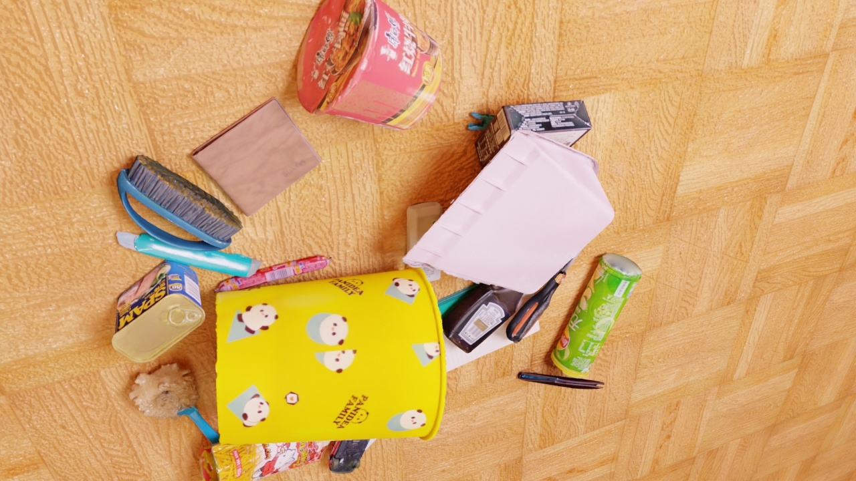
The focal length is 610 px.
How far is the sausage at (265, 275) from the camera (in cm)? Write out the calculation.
Edge pixels: (214, 288), (330, 258)
Actual span across the view ~ 15.6 cm
Span in the image = sqrt((330 - 214)**2 + (288 - 258)**2) = 120 px
Distance = focal length * actual span / span in the image = 610 * 15.6 / 120 = 79.3 cm
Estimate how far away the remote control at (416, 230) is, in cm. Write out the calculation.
Edge pixels: (429, 202), (429, 281)
Actual span across the view ~ 11.1 cm
Span in the image = 281 - 202 = 79 px
Distance = focal length * actual span / span in the image = 610 * 11.1 / 79 = 85.7 cm
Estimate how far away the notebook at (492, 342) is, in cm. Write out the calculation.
Edge pixels: (446, 362), (539, 323)
Actual span across the view ~ 16.3 cm
Span in the image = sqrt((539 - 446)**2 + (362 - 323)**2) = 101 px
Distance = focal length * actual span / span in the image = 610 * 16.3 / 101 = 98.4 cm
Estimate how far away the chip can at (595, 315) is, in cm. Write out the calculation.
Edge pixels: (627, 257), (563, 373)
Actual span across the view ~ 22.3 cm
Span in the image = sqrt((627 - 563)**2 + (373 - 257)**2) = 132 px
Distance = focal length * actual span / span in the image = 610 * 22.3 / 132 = 103.1 cm
